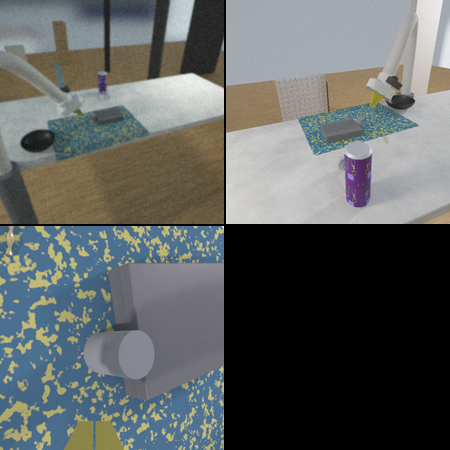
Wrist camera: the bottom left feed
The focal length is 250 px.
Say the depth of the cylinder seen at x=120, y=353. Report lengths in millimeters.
149 millimeters
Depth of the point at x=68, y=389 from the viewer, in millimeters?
172 millimeters
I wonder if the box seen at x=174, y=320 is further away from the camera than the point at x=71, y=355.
yes
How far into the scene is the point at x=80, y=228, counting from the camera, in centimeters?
17.9 centimeters
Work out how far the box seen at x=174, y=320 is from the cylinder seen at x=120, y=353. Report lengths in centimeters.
7.4 centimeters
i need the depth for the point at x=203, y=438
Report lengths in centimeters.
26.7 centimeters
